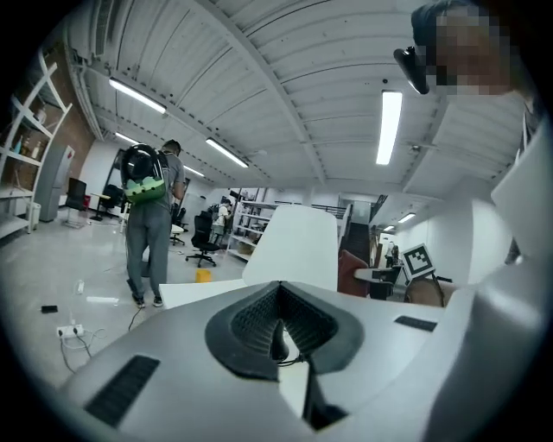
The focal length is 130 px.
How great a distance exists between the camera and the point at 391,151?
4.333 ft

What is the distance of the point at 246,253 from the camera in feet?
13.37

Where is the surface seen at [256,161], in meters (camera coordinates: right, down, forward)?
(-0.611, -1.695, 3.588)

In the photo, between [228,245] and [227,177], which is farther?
[227,177]

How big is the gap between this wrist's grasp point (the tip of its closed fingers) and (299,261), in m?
0.12

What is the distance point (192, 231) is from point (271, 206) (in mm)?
3551

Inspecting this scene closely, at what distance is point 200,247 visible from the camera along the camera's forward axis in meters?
2.48

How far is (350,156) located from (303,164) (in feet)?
3.89

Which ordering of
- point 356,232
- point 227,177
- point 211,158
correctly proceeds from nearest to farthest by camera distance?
point 211,158 → point 227,177 → point 356,232

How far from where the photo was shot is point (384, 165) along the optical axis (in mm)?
2143

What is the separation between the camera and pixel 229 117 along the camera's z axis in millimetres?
2066

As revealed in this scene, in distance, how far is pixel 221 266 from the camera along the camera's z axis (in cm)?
287.9

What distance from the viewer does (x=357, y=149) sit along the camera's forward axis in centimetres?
208.6

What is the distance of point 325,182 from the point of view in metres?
3.48

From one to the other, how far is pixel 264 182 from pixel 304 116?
9.958ft

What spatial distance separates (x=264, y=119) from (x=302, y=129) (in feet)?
2.35

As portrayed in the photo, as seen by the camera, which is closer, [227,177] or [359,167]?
[359,167]

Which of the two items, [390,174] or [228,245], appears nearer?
[390,174]

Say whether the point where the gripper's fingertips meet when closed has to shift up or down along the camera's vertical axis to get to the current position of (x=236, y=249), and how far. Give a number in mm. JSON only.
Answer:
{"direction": "down", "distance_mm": 1031}

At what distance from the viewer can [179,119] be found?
1.91m

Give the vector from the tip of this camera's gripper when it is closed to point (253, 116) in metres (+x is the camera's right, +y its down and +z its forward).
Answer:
(-0.431, -1.905, 1.855)

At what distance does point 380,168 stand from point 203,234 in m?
4.20

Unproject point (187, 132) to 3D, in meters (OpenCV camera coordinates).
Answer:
(-2.307, -2.245, 2.617)

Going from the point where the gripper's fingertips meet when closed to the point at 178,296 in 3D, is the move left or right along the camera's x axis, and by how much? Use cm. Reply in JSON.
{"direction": "left", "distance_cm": 38.6}

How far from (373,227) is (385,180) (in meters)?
3.18

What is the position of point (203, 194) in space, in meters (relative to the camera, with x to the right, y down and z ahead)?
(-3.138, -1.041, 5.082)

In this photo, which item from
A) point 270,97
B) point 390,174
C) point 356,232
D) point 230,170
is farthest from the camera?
point 356,232
